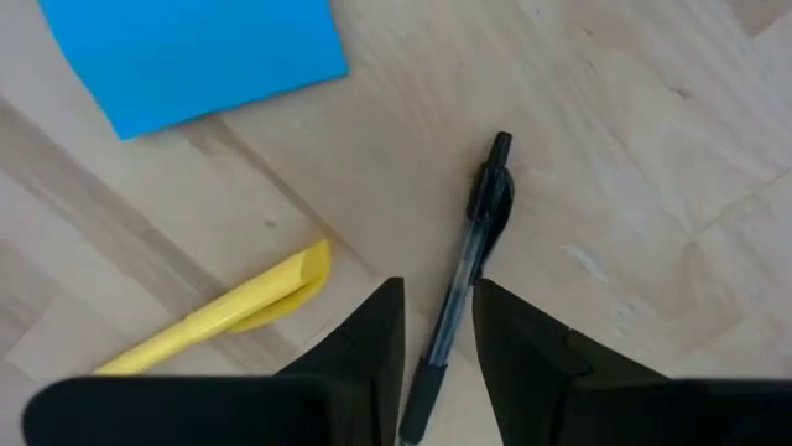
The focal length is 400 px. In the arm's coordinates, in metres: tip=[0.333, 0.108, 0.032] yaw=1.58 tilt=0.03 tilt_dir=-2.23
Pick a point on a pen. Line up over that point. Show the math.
Pen: pixel (490, 200)
Going straight down, the gripper lands at: (429, 239)
Error right in the image ~ 0.020 m
Error up in the image ~ 0.017 m
Image right, in the arm's axes = (cos(yaw), sin(yaw)) = (cos(1.58), sin(1.58)) = (-0.009, 1.000)
Image up, in the arm's axes = (-sin(yaw), cos(yaw)) = (-1.000, -0.009)
Move = error right * image right + error up * image up = 0.020 * (-0.009, 1.000) + 0.017 * (-1.000, -0.009) = (-0.017, 0.020) m
New position = tip + move = (0.333, 0.108) + (-0.017, 0.020) = (0.316, 0.128) m
Length of the move = sqrt((-0.017)**2 + 0.020**2) = 0.026 m
Lined up to begin with (within 0.02 m)? 0.026 >= 0.02, so no
